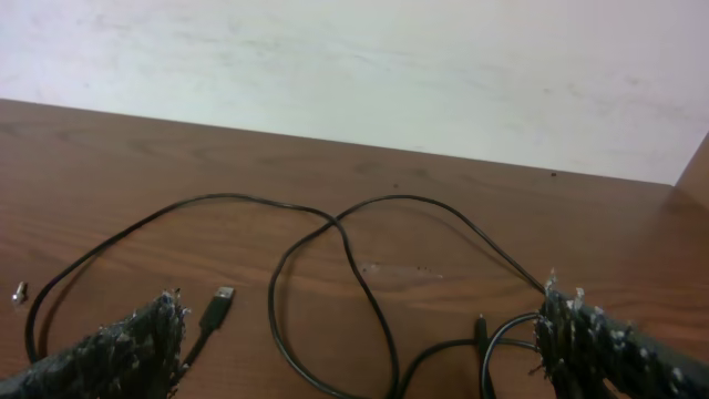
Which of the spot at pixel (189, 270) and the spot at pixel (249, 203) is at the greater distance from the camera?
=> the spot at pixel (249, 203)
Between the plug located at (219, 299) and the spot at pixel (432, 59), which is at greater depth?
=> the spot at pixel (432, 59)
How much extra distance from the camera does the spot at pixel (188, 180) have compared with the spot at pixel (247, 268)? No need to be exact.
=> 12 cm
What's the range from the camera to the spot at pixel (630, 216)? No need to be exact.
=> 51 cm
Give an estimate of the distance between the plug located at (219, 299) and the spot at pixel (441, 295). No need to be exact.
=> 20 cm
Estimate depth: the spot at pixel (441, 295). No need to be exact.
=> 34 cm
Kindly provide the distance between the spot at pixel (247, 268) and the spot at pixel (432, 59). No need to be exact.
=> 40 cm
